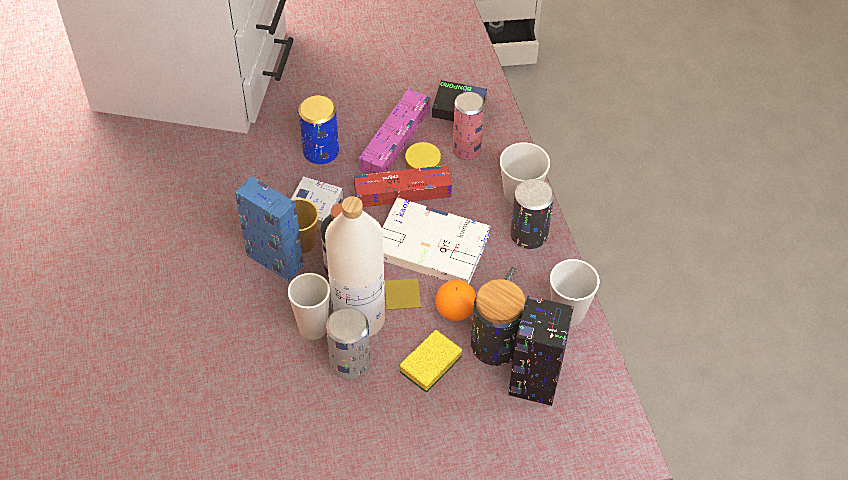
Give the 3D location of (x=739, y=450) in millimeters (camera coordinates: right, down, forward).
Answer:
(664, 443, 2606)

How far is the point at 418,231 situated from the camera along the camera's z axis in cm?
214.5

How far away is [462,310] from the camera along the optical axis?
6.649ft

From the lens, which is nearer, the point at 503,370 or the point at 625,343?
the point at 503,370

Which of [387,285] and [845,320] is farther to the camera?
[845,320]

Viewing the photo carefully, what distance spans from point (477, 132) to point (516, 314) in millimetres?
432

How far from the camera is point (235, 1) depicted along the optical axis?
2.050 m

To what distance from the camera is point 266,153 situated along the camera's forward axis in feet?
7.463

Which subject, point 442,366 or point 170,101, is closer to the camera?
point 442,366

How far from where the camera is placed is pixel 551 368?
1.886 metres

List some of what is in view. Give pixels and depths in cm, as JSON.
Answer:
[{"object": "cup", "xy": [574, 286], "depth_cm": 206.9}]

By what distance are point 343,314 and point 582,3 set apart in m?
1.727

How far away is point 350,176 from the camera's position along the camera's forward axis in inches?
88.41

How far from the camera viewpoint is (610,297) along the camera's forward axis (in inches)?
111.21

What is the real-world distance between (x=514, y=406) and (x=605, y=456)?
163 mm

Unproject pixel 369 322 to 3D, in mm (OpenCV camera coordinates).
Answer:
(-89, 134, 2013)

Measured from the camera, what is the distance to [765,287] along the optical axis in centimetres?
284.5

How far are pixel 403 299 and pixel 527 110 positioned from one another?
1.182 meters
